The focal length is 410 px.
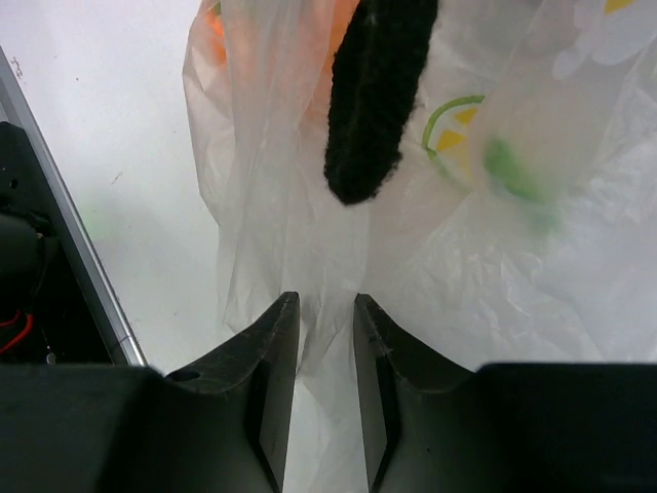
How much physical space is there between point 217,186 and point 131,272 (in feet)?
0.233

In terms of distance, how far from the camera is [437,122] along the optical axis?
17.8cm

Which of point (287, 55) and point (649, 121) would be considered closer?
point (649, 121)

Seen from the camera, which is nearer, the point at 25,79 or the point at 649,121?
the point at 649,121

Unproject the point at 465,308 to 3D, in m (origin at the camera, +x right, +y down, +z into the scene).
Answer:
(0.058, 0.026, 0.166)

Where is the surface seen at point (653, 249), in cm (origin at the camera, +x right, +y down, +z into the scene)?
(12.6, 0.2, 15.3)

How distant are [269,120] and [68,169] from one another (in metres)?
0.148

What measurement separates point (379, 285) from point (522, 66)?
11.2cm

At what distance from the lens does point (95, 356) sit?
0.225 metres

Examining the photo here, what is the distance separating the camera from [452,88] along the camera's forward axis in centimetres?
17.6

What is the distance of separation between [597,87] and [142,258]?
23.6 cm

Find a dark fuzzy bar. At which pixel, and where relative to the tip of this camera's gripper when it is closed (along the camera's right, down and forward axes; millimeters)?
(375,92), offset (21, -86, 24)

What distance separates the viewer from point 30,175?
0.837 ft

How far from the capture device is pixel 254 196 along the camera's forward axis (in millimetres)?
204

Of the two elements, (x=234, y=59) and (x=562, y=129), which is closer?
(x=562, y=129)

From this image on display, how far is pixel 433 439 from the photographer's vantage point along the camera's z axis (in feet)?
0.165

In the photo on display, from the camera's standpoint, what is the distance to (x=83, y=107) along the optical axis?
0.261 m

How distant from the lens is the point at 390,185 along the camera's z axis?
18.4 cm

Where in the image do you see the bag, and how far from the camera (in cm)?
(308, 236), 19.4 cm
